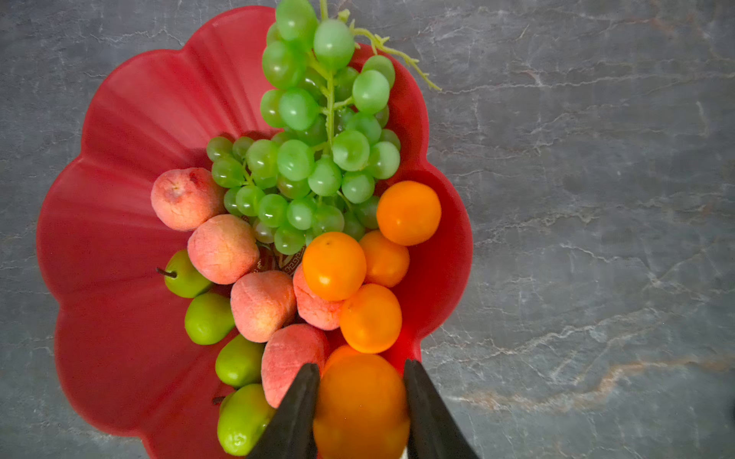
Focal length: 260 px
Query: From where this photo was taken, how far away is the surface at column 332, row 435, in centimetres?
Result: 7.4 cm.
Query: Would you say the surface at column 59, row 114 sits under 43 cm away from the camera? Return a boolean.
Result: True
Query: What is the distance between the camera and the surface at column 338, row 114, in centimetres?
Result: 14.1 cm.
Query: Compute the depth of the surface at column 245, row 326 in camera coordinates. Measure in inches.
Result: 6.0 in.
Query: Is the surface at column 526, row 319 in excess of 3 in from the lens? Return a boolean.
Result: True
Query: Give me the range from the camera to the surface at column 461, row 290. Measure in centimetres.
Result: 12.9 cm.
